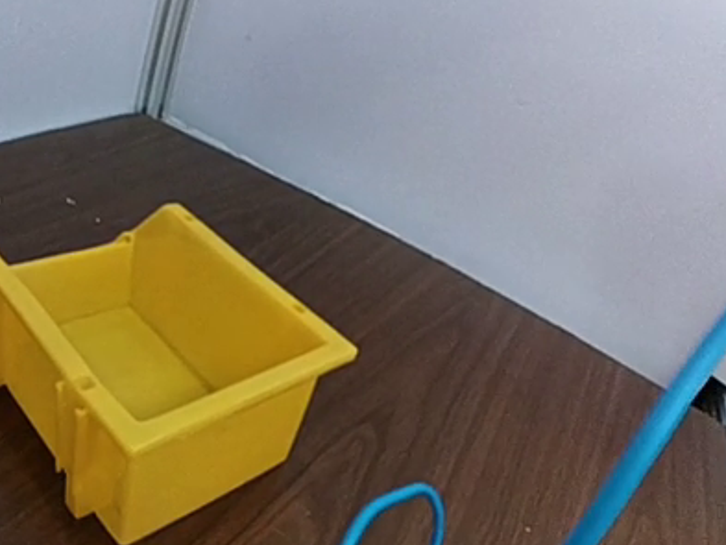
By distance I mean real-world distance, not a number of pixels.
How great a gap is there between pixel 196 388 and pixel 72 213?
20.5cm

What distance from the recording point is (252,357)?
30.3cm

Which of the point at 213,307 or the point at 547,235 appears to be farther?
the point at 547,235

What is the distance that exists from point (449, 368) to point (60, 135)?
1.399ft

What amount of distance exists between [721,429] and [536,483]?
0.878 feet

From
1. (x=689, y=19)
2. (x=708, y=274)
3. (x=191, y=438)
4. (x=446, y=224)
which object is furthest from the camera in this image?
(x=446, y=224)

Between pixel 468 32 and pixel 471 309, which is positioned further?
pixel 468 32

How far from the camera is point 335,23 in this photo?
606 millimetres

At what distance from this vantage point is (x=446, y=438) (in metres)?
0.363

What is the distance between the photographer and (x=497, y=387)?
43.1 centimetres

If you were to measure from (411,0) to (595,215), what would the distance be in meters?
0.270

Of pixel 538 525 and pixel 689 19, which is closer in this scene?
pixel 538 525

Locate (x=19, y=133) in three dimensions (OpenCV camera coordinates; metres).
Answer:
(-0.345, -0.148, 0.557)

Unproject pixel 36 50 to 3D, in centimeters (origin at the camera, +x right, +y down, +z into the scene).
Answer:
(-31.2, -22.3, 52.4)

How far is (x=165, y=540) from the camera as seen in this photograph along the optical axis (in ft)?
0.785

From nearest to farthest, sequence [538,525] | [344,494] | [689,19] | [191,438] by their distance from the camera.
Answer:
[191,438], [344,494], [538,525], [689,19]

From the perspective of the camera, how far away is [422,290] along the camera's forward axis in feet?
1.692

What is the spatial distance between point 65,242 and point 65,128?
0.226 meters

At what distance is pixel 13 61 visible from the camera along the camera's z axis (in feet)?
1.663

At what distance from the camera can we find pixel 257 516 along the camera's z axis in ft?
0.883

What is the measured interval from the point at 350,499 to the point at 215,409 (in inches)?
4.62

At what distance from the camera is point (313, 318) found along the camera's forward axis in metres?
0.281

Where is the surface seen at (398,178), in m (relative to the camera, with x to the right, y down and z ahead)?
(0.036, -0.096, 0.633)
